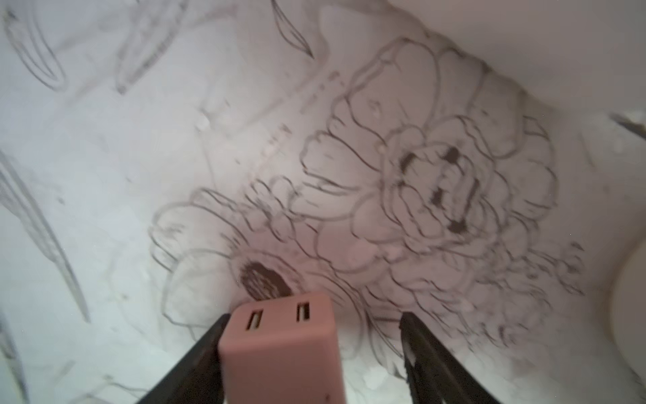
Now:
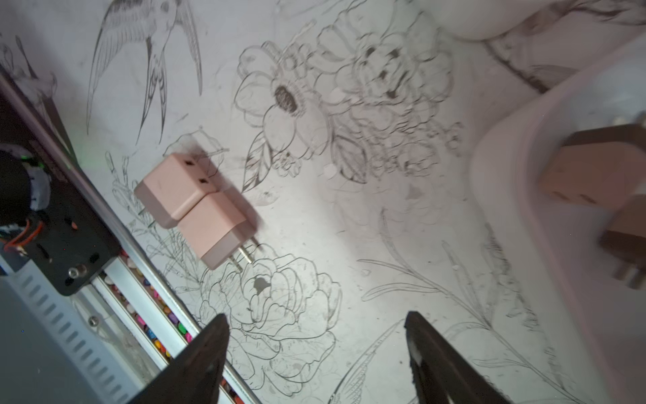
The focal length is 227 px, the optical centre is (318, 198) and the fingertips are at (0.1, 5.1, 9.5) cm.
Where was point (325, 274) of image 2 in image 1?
out of view
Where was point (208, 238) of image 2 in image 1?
out of view
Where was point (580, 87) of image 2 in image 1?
out of view
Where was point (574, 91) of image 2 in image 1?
out of view
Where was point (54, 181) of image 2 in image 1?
out of view
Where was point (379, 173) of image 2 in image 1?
[460, 356]
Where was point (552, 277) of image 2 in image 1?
out of view
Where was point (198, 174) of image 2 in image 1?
out of view
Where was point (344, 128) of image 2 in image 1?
[385, 304]
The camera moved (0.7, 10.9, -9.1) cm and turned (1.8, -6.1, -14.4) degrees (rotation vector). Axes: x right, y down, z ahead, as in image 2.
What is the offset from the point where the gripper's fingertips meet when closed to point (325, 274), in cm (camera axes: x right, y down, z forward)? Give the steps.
In image 1: out of view, so can't triangulate
Depth by eye ≈ 20.1 cm
Right of the camera ≈ 0.6 cm
Down from the camera ≈ 6.3 cm
From the fingertips = (right, down, depth) − fingertips = (0.6, 6.3, 20.1) − (0.1, 5.1, 9.5) = (0.5, 1.2, 10.6) cm
Would the fingertips close on that exact spot? no
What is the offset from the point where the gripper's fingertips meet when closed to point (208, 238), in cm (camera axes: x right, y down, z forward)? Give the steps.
In image 1: out of view, so can't triangulate
Depth by eye ≈ 17.7 cm
Right of the camera ≈ -8.6 cm
Down from the camera ≈ 2.9 cm
From the fingertips = (right, down, depth) − fingertips = (-8.6, 2.9, 17.7) − (0.1, 5.1, 9.5) = (-8.7, -2.2, 8.2) cm
Would the fingertips close on that exact spot? no
